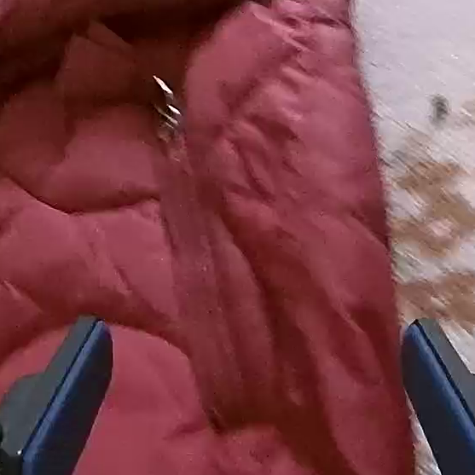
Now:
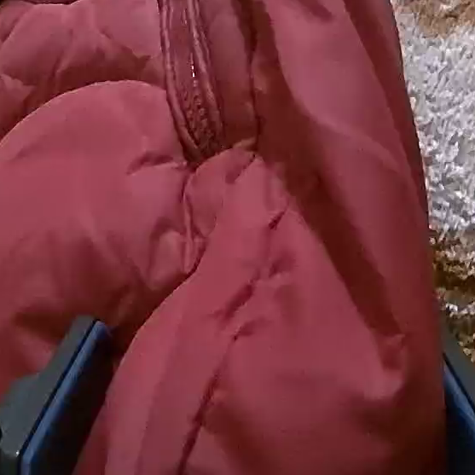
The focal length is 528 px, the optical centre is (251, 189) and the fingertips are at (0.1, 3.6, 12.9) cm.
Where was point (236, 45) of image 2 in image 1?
[264, 342]
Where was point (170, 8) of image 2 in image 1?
[185, 261]
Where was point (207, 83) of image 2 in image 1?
[234, 366]
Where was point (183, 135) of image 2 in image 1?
[211, 407]
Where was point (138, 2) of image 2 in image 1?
[153, 246]
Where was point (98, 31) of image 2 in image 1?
[113, 269]
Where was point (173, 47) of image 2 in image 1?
[193, 309]
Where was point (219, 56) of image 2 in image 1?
[246, 344]
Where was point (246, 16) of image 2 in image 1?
[274, 316]
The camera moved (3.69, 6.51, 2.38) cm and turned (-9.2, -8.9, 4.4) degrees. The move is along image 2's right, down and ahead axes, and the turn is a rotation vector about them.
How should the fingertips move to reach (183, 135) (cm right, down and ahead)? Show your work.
Match in image 1: (211, 407)
Lens distortion: too large to triangulate
Estimated depth ≈ 14.2 cm
Right of the camera = (x - centre x) · depth / focal length = (183 - 251) · 14.2 / 528 = -1.8 cm
Down from the camera = (y - centre y) · depth / focal length = (135 - 189) · 14.2 / 528 = -1.5 cm
From the fingertips = (right, down, depth) - fingertips = (-1.8, -1.5, 14.2) - (0.1, 3.6, 12.9) = (-1.9, -5.1, 1.3) cm
Between the fingers? no
